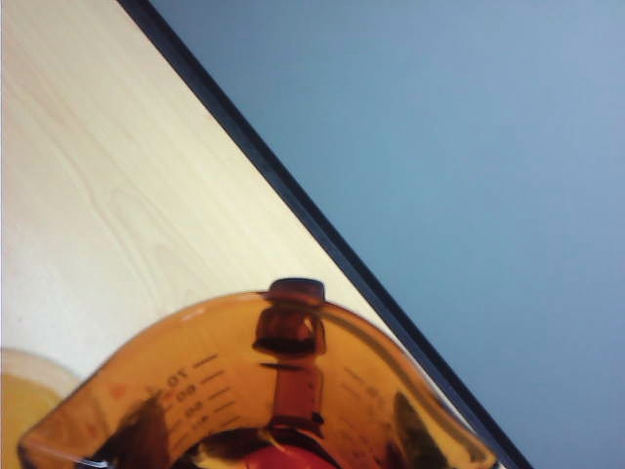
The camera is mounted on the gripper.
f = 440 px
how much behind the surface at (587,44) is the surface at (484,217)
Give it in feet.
Approximately 1.2 feet
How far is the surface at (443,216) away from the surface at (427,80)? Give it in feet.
Approximately 1.6 feet
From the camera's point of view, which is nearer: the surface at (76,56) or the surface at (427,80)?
The surface at (76,56)
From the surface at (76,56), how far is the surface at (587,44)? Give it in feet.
Approximately 4.2 feet
